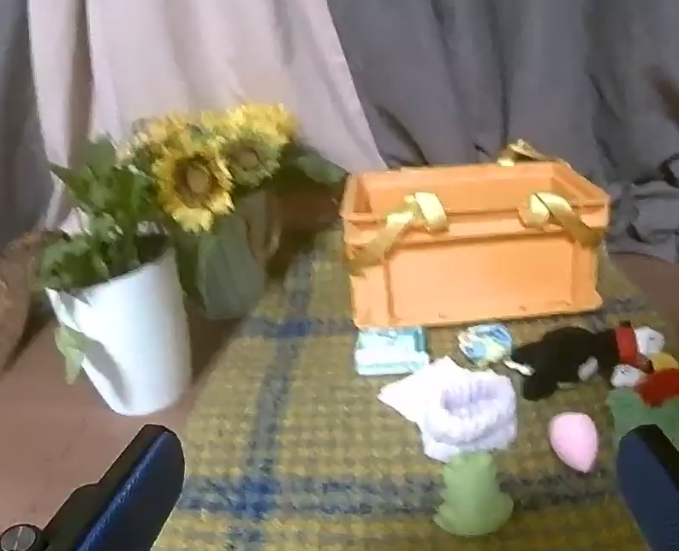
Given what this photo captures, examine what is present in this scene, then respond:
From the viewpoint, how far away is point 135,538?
0.084 meters

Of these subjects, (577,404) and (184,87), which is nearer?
(577,404)

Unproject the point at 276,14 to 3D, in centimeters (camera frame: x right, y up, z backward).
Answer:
(-9.6, 36.2, -66.6)

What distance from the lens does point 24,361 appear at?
0.640 m

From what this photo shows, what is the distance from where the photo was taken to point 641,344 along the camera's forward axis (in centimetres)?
41.2

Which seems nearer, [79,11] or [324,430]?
[324,430]

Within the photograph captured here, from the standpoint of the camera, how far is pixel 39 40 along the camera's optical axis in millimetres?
677

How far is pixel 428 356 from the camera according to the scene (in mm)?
535

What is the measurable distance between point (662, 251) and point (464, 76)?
389 millimetres

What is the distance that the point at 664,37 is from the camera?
0.534 metres

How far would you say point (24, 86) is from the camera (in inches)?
29.52

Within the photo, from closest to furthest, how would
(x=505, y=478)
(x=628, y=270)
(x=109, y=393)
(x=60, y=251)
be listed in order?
1. (x=505, y=478)
2. (x=60, y=251)
3. (x=109, y=393)
4. (x=628, y=270)

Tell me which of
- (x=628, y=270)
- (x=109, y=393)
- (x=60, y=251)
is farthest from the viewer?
(x=628, y=270)

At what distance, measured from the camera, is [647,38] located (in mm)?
552

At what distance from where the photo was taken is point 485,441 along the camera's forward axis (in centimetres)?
38.1

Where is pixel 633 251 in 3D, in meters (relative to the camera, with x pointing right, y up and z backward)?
(0.442, 0.037, -0.706)

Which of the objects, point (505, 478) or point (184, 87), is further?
point (184, 87)

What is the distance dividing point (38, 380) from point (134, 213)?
0.315 m

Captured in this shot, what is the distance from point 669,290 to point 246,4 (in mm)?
697

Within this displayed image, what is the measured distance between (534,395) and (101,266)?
0.416m

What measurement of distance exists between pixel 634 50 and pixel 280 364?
0.604 metres

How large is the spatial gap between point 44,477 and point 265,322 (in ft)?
1.070

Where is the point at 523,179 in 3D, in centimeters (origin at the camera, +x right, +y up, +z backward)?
(24.7, 13.1, -67.2)
